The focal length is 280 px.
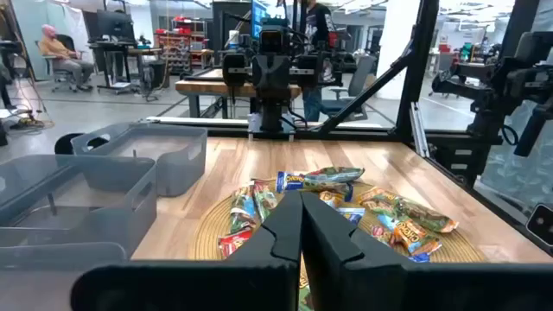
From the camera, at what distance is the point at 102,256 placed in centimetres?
23.6

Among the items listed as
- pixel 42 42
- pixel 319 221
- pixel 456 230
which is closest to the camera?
pixel 319 221

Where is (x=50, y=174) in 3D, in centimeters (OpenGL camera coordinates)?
(-33.4, -2.5, -40.5)

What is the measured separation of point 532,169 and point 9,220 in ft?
7.412

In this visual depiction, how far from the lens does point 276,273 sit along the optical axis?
34 millimetres

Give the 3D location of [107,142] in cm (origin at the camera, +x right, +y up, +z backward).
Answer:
(-33.2, 2.9, -53.7)

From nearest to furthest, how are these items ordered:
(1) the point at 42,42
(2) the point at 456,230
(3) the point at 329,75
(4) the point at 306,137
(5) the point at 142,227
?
1. (5) the point at 142,227
2. (2) the point at 456,230
3. (4) the point at 306,137
4. (3) the point at 329,75
5. (1) the point at 42,42

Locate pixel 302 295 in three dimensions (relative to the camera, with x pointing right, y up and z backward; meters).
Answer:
(0.023, -0.136, -0.275)

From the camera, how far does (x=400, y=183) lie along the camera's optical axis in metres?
0.522

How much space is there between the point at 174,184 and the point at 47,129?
10.048 ft

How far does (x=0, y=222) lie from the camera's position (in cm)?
35.1

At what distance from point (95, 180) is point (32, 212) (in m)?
0.086

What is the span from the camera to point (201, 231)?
36.3cm

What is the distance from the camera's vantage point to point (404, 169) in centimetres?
58.0

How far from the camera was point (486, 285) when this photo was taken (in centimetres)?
3.5

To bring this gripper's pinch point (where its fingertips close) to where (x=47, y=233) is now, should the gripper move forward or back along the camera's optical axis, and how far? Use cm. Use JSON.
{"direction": "forward", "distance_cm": 16.5}

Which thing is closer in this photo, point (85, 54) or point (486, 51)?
point (486, 51)

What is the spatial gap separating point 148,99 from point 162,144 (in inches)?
126.52

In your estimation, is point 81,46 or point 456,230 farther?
point 81,46

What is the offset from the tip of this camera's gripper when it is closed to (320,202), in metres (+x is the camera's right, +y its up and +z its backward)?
(0.004, 0.004, 0.018)

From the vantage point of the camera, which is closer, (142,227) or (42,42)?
(142,227)

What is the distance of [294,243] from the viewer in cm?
6.6

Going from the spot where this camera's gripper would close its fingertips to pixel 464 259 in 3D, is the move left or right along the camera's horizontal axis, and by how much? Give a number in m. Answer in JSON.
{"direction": "right", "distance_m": 0.218}

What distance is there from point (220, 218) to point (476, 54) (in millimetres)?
3698

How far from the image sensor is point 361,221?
0.398 metres

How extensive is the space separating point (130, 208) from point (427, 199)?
1.469 feet

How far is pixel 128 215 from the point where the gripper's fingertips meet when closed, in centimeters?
26.5
